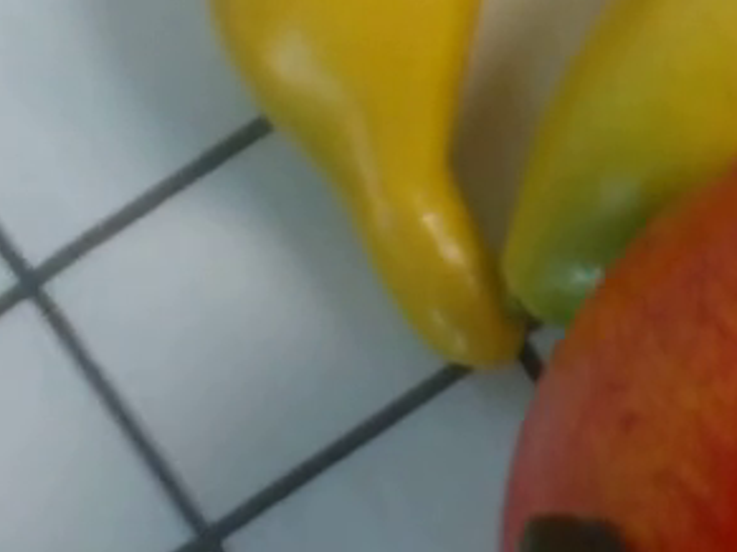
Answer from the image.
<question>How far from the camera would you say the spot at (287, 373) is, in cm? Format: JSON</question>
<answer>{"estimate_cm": 21.3}</answer>
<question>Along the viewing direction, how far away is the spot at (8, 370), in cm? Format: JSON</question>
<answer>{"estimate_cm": 22.2}</answer>
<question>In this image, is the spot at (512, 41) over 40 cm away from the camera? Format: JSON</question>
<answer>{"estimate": false}</answer>
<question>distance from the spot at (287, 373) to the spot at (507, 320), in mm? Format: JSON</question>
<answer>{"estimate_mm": 34}</answer>
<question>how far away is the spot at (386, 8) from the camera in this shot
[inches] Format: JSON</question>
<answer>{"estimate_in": 7.3}</answer>
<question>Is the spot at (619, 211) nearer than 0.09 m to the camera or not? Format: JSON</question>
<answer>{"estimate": false}</answer>
